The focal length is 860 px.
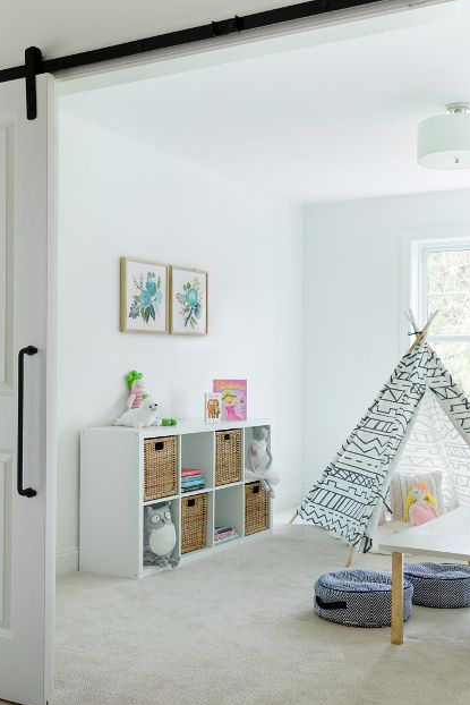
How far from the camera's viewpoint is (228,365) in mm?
6359

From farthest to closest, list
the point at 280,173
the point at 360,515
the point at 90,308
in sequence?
the point at 280,173
the point at 90,308
the point at 360,515

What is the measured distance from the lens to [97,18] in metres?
2.85

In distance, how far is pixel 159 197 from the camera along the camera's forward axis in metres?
5.61

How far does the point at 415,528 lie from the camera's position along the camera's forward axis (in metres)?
3.90

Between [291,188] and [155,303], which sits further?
[291,188]

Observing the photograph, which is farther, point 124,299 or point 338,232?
point 338,232

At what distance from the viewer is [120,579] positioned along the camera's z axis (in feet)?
15.3

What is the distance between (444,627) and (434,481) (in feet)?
5.32

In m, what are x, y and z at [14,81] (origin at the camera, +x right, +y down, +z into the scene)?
(-0.75, -0.92, 2.94)

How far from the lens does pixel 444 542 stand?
142 inches

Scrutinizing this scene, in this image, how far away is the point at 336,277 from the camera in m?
7.22

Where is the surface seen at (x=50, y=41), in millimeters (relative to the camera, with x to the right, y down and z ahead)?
(-626, -1053, 2930)

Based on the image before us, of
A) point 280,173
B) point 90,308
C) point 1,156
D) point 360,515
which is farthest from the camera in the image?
point 280,173

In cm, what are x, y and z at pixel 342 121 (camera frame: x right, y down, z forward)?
(61, -131, 491)

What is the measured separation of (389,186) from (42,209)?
4231 mm

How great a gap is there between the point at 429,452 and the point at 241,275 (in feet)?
8.68

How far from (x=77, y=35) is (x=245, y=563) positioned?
3.26 meters

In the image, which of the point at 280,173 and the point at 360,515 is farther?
the point at 280,173

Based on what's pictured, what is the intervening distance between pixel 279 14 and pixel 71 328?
8.95 ft

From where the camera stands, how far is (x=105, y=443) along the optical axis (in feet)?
15.8

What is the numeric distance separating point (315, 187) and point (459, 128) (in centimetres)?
232

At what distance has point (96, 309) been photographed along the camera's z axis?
5057mm
